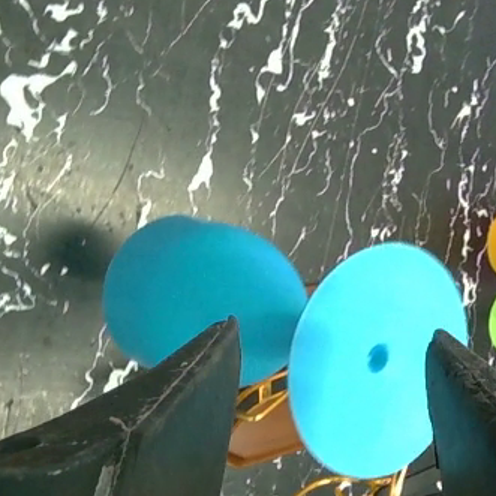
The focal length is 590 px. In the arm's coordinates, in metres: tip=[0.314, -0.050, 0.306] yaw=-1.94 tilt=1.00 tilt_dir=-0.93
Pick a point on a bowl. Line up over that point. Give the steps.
Bowl: pixel (192, 292)
Going straight down, the gripper lands at: (131, 285)
Offset right in the picture ≈ 0.013 m
Offset up in the picture ≈ -0.001 m
Picture right, in the arm's axes = (cos(yaw), sin(yaw)) = (cos(-1.94), sin(-1.94)) = (-0.361, -0.933)
Picture up, in the arm's axes = (-sin(yaw), cos(yaw)) = (0.933, -0.361)
Move = offset right × picture right + offset up × picture up = 0.013 × (-0.361, -0.933) + (-0.001) × (0.933, -0.361) = (-0.006, -0.012) m
Goal = tip + move = (0.314, -0.050) + (-0.006, -0.012) = (0.308, -0.062) m
Length of the move = √((-0.006)² + (-0.012)²) = 0.013 m
Lined up to begin with (within 0.02 m)? 0.013 < 0.02, so yes
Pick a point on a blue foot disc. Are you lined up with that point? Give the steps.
Blue foot disc: pixel (378, 363)
Going straight down, the gripper lands at: (131, 285)
Offset right in the picture ≈ 0.037 m
Offset up in the picture ≈ -0.017 m
Picture right, in the arm's axes = (cos(yaw), sin(yaw)) = (cos(-1.94), sin(-1.94)) = (-0.361, -0.933)
Picture up, in the arm's axes = (-sin(yaw), cos(yaw)) = (0.933, -0.361)
Move = offset right × picture right + offset up × picture up = 0.037 × (-0.361, -0.933) + (-0.017) × (0.933, -0.361) = (-0.029, -0.028) m
Goal = tip + move = (0.314, -0.050) + (-0.029, -0.028) = (0.285, -0.078) m
Length of the move = √((-0.029)² + (-0.028)²) = 0.040 m
Lined up (within 0.02 m)? 0.040 ≥ 0.02, so no
